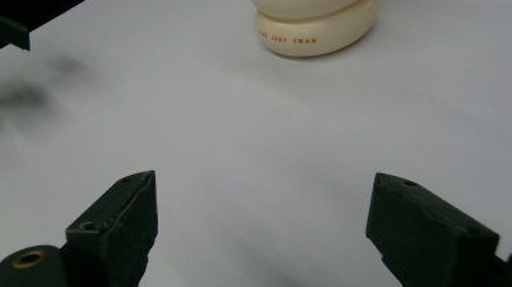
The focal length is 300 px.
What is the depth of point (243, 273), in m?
0.15
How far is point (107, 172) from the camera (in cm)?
22.4
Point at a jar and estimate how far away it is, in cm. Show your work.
Position in the image: (317, 28)
Edge pixels: (257, 29), (369, 29)
Size in the image = 369 − 257 = 112 px
Real size ≈ 8.6 cm
Distance = focal length × real size ÷ size in the image = 300 × 8.6 ÷ 112 = 23.0 cm
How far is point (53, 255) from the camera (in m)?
0.06
